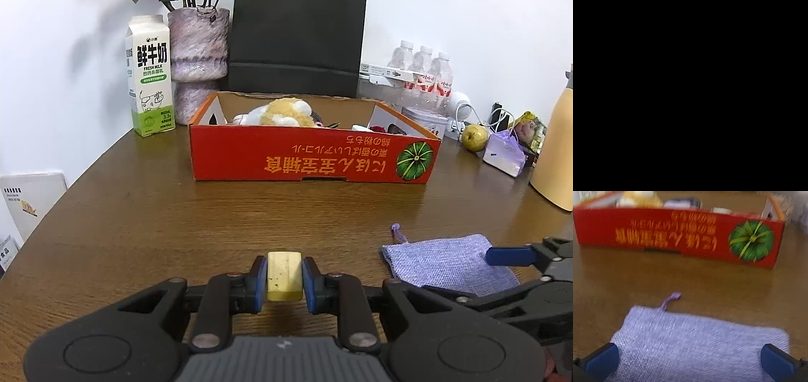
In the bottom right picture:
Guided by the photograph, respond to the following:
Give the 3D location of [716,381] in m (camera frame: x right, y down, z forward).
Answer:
(0.018, 0.065, 0.139)

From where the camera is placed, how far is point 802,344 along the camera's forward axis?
17.4cm

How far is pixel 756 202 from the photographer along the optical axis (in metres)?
0.436

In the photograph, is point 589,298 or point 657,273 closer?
point 589,298

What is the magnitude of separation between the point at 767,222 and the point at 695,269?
0.108 metres

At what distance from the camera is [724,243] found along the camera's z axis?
27.9 cm

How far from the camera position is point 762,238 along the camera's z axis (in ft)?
0.856

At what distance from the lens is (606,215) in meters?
0.294

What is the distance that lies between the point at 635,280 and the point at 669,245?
0.251 feet

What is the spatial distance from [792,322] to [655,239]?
0.209m

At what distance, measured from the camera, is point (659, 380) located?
13.9cm

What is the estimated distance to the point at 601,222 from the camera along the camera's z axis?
30.3cm

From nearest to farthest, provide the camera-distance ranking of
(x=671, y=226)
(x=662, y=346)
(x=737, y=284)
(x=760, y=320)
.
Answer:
(x=662, y=346)
(x=760, y=320)
(x=737, y=284)
(x=671, y=226)

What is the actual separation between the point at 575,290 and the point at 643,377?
15.2cm

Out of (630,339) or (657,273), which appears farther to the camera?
(657,273)

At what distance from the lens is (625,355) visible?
0.151 metres

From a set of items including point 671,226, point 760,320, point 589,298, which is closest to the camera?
point 760,320

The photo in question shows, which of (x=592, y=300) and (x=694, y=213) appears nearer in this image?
(x=592, y=300)

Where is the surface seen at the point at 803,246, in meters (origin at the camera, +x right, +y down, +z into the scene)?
(0.209, -0.075, 0.362)

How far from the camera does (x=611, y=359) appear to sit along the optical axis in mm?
120

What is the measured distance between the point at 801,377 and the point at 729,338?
10.2 cm

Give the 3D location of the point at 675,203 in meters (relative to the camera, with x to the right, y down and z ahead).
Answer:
(-0.028, -0.160, 0.396)

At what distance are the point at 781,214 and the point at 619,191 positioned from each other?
0.341 metres
